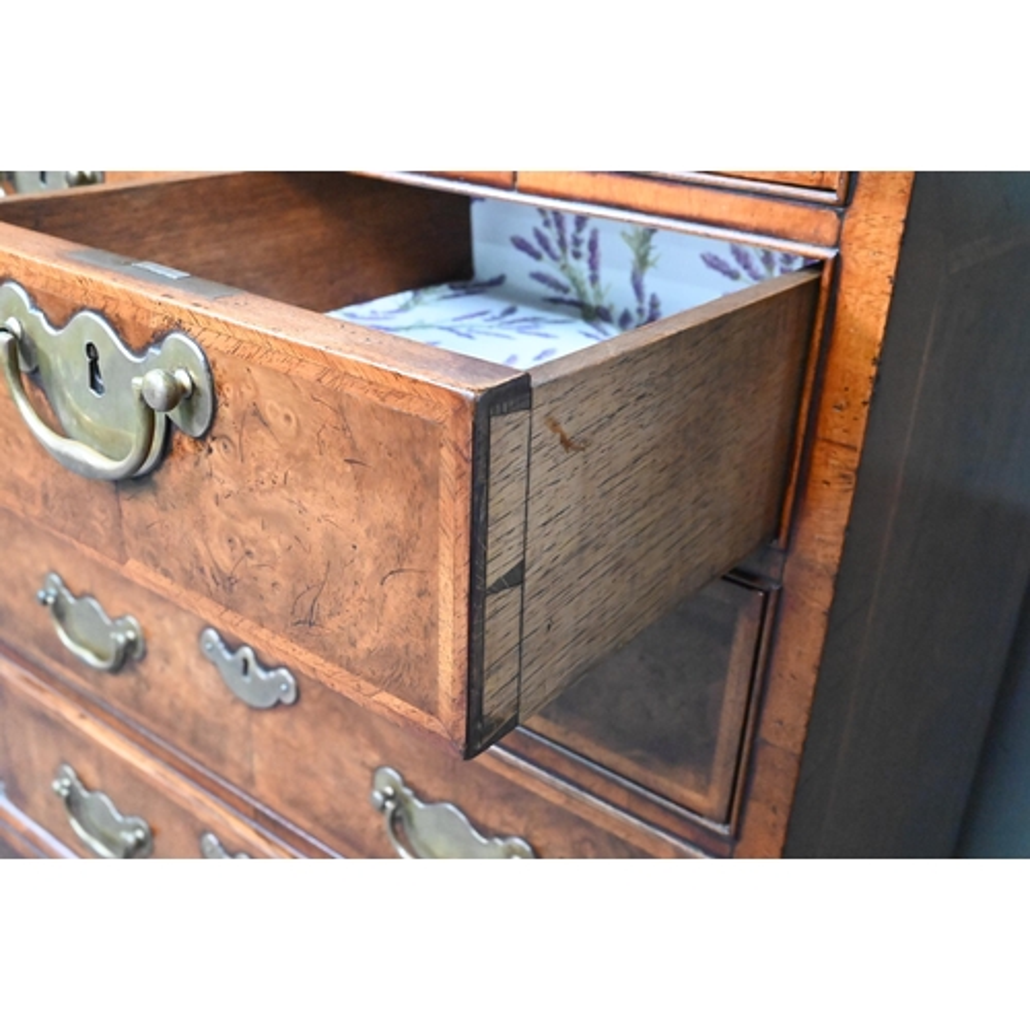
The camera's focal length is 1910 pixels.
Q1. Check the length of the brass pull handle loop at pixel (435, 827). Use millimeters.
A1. It's about 100 millimeters long.

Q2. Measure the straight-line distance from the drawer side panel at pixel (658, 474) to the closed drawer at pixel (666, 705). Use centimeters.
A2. I get 19.8 centimeters.

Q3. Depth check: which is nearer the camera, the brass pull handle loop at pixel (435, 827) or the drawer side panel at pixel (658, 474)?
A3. The drawer side panel is closest.

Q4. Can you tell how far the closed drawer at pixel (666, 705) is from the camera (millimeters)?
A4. It's roughly 1000 millimeters from the lens.

